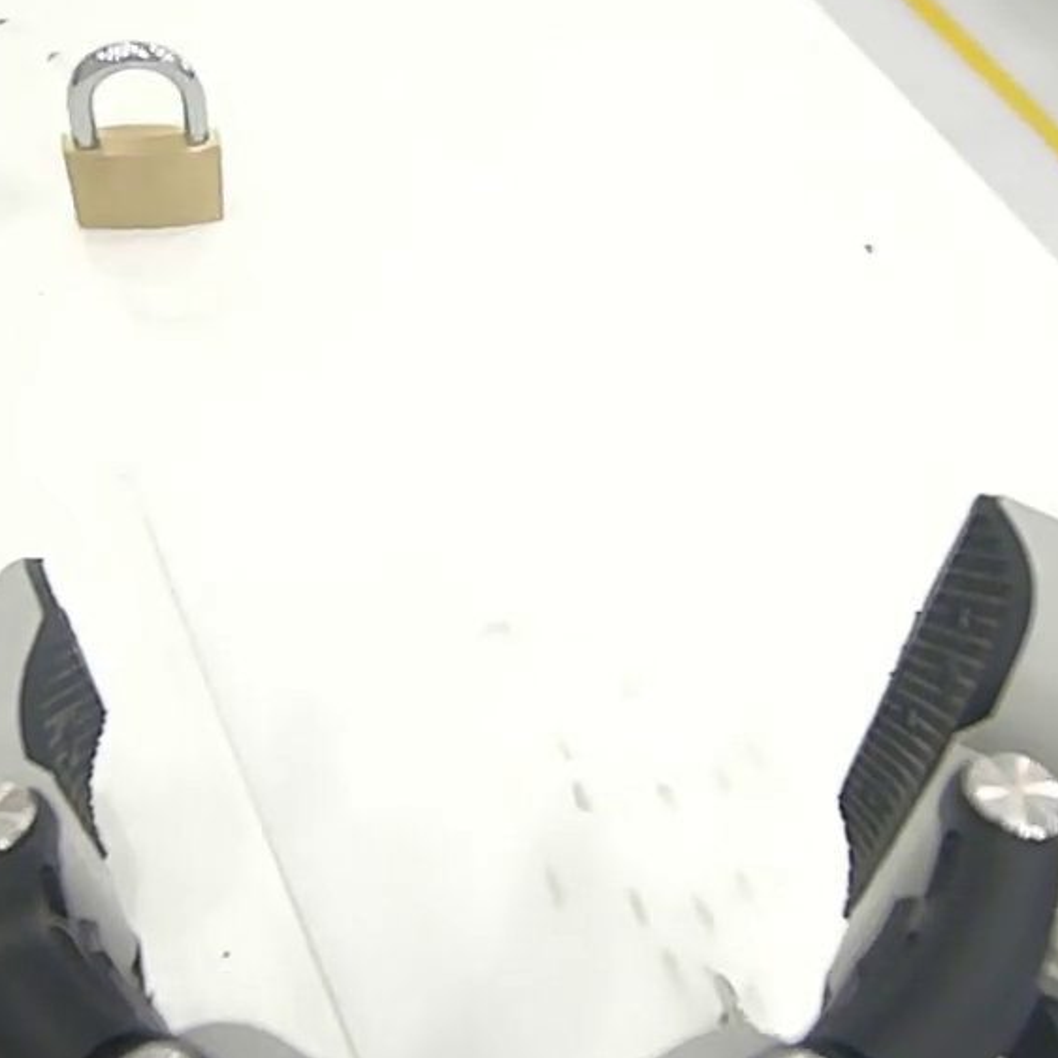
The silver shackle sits 239 mm from the camera.
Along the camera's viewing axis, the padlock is 266 mm out.
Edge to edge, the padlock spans 42 mm.
